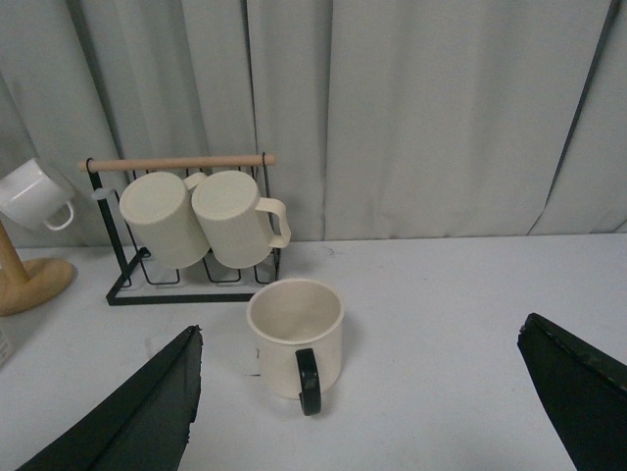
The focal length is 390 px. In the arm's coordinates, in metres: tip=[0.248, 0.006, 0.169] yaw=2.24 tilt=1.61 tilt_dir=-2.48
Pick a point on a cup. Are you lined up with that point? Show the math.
Cup: pixel (295, 316)
Going straight down, the gripper lands: below the picture
Gap right in the picture: about -0.036 m
Gap up in the picture: about 0.266 m
Picture right, in the arm's axes = (cos(yaw), sin(yaw)) = (cos(2.24), sin(2.24)) = (-0.620, 0.784)
Picture up, in the arm's axes = (-sin(yaw), cos(yaw)) = (-0.784, -0.620)
Move = gap right * picture right + gap up * picture up = -0.036 * (-0.620, 0.784) + 0.266 * (-0.784, -0.620) = (-0.186, -0.193) m
Target = tip + move = (0.248, 0.006) + (-0.186, -0.193) = (0.062, -0.187) m
Length of the move = sqrt((-0.186)^2 + (-0.193)^2) = 0.268 m
Lined up (within 0.02 m)? 0.268 >= 0.02, so no
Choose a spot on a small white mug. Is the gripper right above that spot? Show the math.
Small white mug: pixel (229, 206)
Going straight down, the gripper lands: below the picture
Gap right in the picture: about -0.103 m
Gap up in the picture: about 0.315 m
Picture right, in the arm's axes = (cos(yaw), sin(yaw)) = (cos(2.24), sin(2.24)) = (-0.620, 0.784)
Picture up, in the arm's axes = (-sin(yaw), cos(yaw)) = (-0.784, -0.620)
Move = gap right * picture right + gap up * picture up = -0.103 * (-0.620, 0.784) + 0.315 * (-0.784, -0.620) = (-0.183, -0.276) m
Target = tip + move = (0.248, 0.006) + (-0.183, -0.276) = (0.065, -0.270) m
Length of the move = sqrt((-0.183)^2 + (-0.276)^2) = 0.331 m
Lined up (within 0.02 m)? 0.331 >= 0.02, so no
